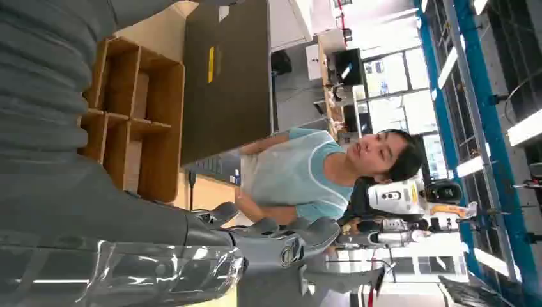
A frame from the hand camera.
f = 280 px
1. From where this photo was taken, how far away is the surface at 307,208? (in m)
0.964 meters.
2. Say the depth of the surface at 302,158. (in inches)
39.5 inches.
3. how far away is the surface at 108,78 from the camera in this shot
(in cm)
34.7 centimeters.
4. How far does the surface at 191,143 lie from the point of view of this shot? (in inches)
18.7 inches.
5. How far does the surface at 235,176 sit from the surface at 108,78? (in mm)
389 millimeters.
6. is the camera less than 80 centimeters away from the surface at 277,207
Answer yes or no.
No.
